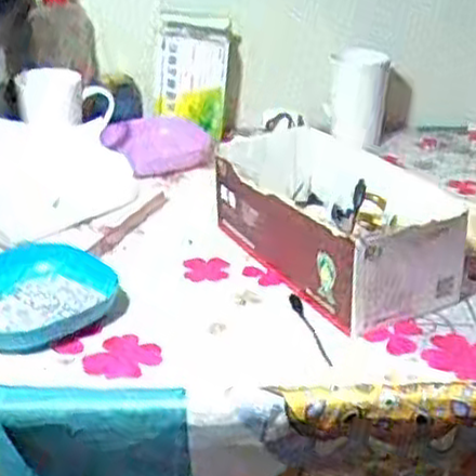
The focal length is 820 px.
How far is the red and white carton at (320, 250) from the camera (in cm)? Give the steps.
Opposite edges: (216, 167), (462, 290)
True span ≈ 27.1 cm
Span in pixels = sqrt((462 - 216)^2 + (290 - 167)^2) = 275 px
Depth = focal length * true span / span in pixels = 820 * 27.1 / 275 = 80.8 cm
